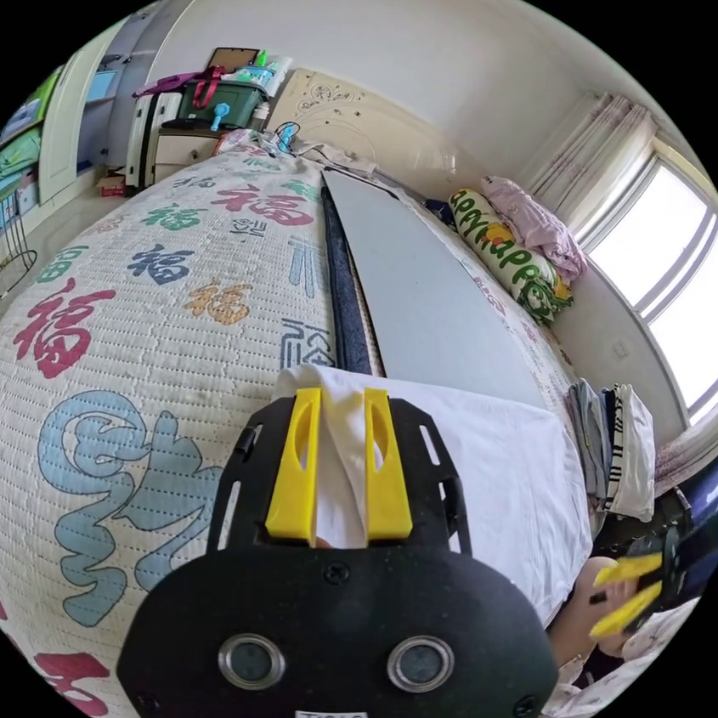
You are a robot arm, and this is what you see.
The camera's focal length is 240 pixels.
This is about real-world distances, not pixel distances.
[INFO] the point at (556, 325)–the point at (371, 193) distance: 187 cm
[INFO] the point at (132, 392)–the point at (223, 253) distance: 29 cm
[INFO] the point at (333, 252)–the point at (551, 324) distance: 219 cm
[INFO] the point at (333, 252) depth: 50 cm
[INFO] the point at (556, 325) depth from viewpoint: 174 cm
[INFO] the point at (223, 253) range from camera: 36 cm
